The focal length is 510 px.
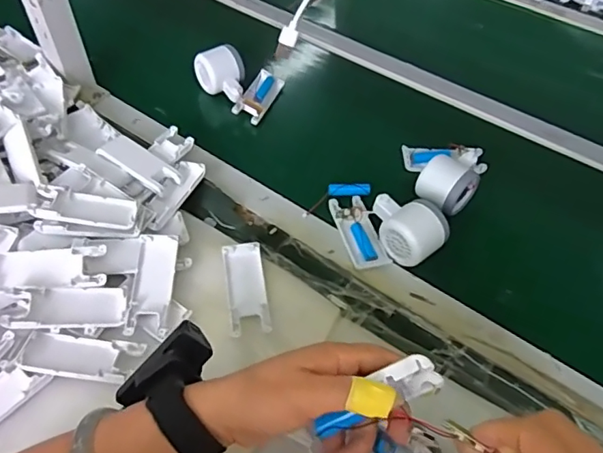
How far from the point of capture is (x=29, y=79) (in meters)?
0.679

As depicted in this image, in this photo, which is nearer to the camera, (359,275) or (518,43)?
(359,275)

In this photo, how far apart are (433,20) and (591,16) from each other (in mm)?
273

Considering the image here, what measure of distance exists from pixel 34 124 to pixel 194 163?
0.192m

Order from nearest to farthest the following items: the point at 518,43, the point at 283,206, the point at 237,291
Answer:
the point at 237,291 → the point at 283,206 → the point at 518,43

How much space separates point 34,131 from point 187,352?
395 mm

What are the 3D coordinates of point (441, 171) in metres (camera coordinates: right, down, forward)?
(0.160, -0.063, 0.589)

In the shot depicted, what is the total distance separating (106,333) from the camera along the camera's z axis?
0.491m

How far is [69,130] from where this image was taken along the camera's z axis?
63.6 cm

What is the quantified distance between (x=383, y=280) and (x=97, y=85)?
482mm

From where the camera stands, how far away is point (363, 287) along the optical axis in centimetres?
53.5

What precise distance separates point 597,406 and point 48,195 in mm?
574

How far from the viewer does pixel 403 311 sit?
1.719 ft

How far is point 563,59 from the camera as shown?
2.835 feet

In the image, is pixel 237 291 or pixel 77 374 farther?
pixel 237 291

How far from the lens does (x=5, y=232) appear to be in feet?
1.669

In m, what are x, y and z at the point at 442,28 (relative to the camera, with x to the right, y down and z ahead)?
(0.271, -0.381, 0.990)

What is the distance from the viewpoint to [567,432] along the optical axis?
28.6 cm

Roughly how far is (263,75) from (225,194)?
0.767 feet

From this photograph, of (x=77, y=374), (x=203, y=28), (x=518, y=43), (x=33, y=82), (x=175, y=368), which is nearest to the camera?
(x=175, y=368)

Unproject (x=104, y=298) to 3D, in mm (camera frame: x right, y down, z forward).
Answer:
(-190, 69, 495)

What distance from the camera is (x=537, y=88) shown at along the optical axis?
2.965ft

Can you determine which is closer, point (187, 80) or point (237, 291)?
point (237, 291)
